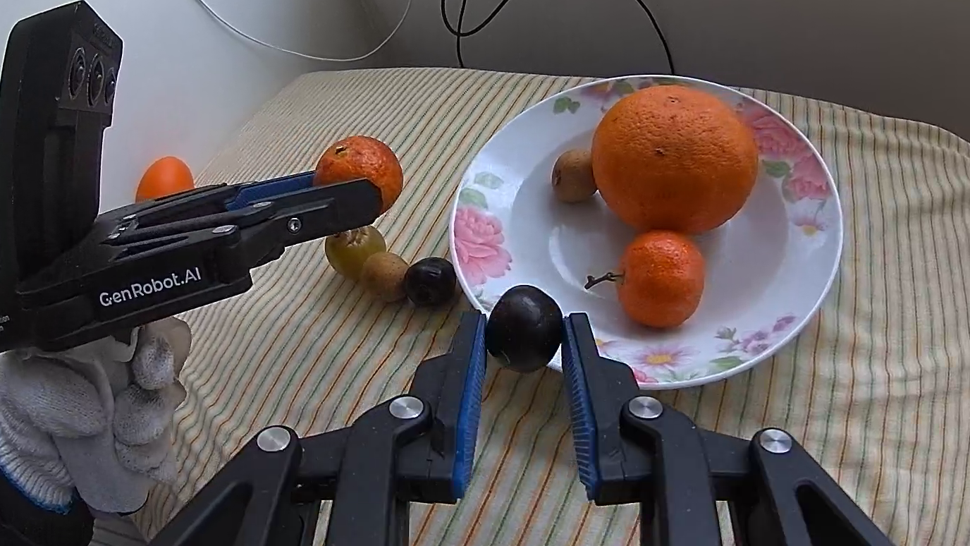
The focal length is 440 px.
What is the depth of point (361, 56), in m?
0.570
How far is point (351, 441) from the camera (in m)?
0.065
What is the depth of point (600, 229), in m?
0.209
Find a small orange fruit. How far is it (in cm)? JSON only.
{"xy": [361, 156], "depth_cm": 16.7}
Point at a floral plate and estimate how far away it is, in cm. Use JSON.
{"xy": [772, 261], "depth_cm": 16.2}
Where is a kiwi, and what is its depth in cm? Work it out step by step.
Pixel: (572, 175)
Edge pixels: (567, 150), (577, 202)
Size in pixels = sqrt((577 - 567)^2 + (202 - 150)^2) = 53 px
Actual size: about 2.6 cm
Depth = focal length * actual size / size in pixels = 440 * 2.6 / 53 = 21.6 cm
